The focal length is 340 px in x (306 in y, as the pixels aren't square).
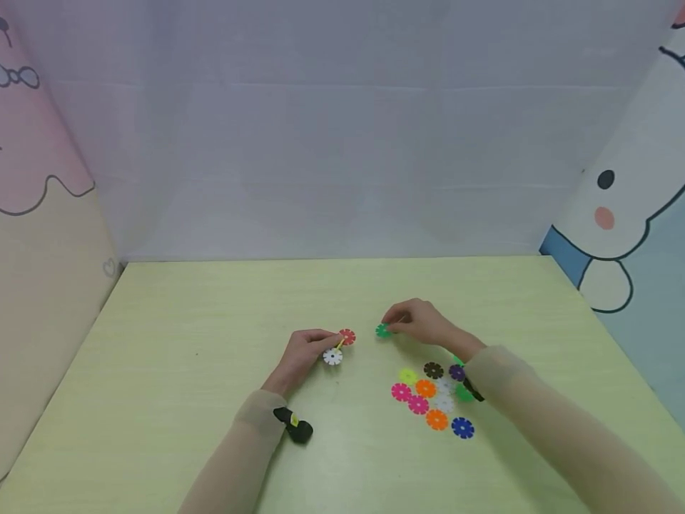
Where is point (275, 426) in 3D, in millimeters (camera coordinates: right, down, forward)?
(-93, 262, 467)

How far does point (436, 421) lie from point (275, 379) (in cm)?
25.9

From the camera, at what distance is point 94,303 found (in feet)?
2.086

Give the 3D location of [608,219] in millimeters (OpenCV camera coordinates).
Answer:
(483, -76, 675)

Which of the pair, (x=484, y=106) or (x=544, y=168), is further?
(x=544, y=168)

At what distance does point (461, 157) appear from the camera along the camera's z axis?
67.8 centimetres

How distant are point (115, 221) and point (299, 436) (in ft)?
1.991

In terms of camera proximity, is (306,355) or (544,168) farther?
(544,168)

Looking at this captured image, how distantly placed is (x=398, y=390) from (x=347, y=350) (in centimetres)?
11.6

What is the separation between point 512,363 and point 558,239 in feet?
1.503

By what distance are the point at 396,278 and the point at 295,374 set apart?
34.6 centimetres

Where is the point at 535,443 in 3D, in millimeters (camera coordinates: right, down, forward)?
(225, 242, 424)

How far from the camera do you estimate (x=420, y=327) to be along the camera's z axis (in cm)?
55.7

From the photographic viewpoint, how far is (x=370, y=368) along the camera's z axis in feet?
1.988

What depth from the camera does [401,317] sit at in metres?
0.605

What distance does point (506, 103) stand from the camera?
2.109 ft

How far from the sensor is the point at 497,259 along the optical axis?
0.815 metres

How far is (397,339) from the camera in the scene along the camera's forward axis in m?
0.644

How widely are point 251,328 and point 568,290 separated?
0.650 metres

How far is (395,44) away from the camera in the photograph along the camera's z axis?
541mm

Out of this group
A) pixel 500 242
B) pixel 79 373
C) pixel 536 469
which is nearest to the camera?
pixel 536 469

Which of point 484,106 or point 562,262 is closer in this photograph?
point 484,106

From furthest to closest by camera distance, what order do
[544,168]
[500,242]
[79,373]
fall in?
[500,242] → [544,168] → [79,373]
